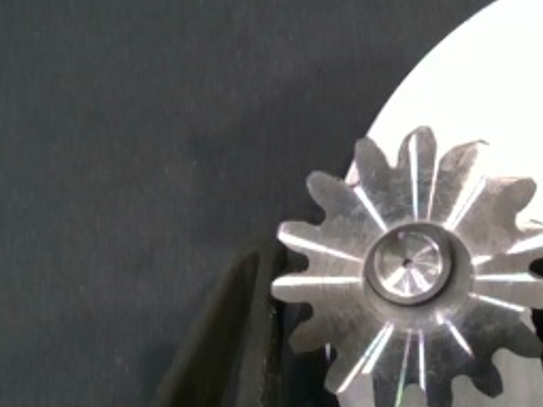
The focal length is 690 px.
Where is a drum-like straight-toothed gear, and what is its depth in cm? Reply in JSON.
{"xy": [418, 284], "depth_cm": 10.4}
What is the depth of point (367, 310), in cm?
10.2
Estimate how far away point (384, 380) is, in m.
0.10
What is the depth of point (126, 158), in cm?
14.7
